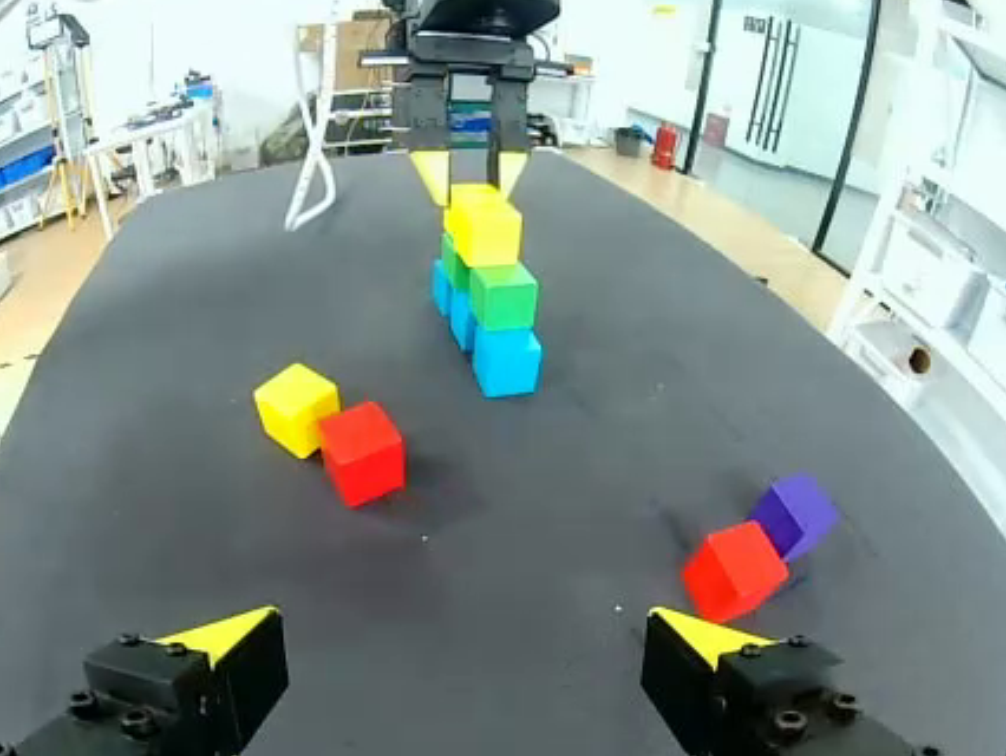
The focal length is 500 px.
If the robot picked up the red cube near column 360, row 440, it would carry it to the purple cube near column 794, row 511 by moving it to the right in the frame.
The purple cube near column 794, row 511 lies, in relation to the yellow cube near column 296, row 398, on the right side of it in the image.
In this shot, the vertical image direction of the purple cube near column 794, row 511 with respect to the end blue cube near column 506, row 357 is down.
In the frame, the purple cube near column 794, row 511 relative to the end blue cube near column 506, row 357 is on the right.
